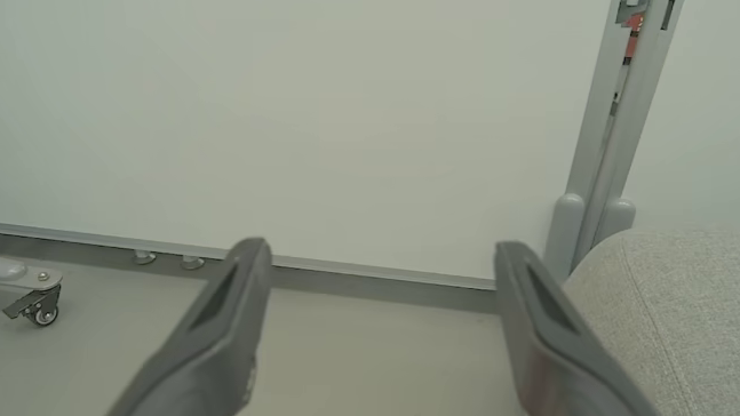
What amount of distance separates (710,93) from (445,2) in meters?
0.346

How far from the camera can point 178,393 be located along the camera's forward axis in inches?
2.97

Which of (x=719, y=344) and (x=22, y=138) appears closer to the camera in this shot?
(x=719, y=344)

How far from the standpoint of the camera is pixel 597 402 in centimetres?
7.3

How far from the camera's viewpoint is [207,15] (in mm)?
723

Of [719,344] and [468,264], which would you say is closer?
[719,344]

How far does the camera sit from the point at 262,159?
2.650ft

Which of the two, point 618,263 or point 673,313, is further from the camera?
point 618,263

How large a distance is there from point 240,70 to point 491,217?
405 mm

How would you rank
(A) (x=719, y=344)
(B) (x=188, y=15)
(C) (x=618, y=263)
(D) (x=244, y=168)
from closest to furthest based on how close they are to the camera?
(A) (x=719, y=344) < (C) (x=618, y=263) < (B) (x=188, y=15) < (D) (x=244, y=168)

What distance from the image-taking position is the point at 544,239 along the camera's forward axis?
31.94 inches

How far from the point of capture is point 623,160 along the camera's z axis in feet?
2.446

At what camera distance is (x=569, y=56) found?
695 mm

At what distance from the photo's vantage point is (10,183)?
34.65 inches

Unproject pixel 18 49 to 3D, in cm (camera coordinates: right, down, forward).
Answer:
(-49.6, -22.4, 77.4)

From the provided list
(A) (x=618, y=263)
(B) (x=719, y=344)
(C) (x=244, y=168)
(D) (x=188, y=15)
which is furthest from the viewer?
(C) (x=244, y=168)

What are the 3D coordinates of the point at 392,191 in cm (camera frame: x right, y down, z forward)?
(3.3, -2.3, 80.7)

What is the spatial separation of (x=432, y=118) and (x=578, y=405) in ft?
2.278

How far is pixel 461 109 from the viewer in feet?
2.429

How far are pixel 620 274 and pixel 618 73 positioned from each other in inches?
13.51

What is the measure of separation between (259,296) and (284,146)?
711 millimetres

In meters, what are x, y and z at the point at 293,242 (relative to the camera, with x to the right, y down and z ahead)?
(-0.119, 0.055, 0.868)

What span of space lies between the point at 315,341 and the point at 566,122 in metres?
0.466
